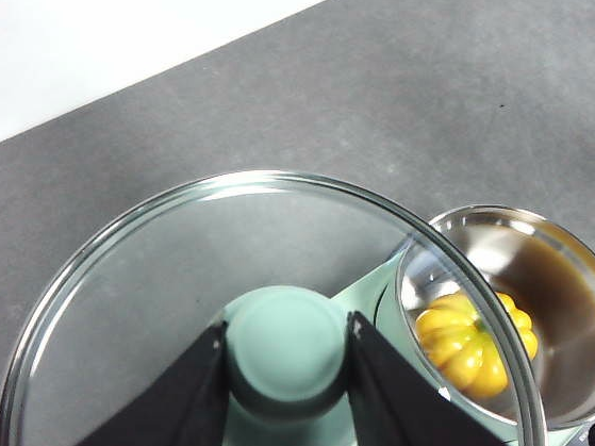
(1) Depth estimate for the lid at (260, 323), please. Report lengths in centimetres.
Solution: 11.1 centimetres
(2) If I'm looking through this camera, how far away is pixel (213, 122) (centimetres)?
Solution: 57.4 centimetres
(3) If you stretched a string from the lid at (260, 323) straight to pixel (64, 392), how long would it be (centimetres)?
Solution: 37.6 centimetres
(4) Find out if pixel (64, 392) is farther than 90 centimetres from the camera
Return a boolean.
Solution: false
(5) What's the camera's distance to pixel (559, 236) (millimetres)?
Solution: 363 millimetres
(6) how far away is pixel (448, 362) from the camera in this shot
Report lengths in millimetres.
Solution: 356 millimetres
